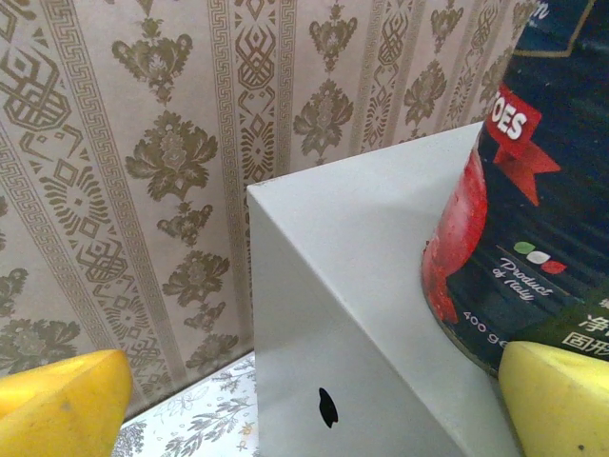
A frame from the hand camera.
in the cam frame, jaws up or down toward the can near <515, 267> up
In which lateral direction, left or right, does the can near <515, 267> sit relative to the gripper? right
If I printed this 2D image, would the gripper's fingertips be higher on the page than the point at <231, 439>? yes
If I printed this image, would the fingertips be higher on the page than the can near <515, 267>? no
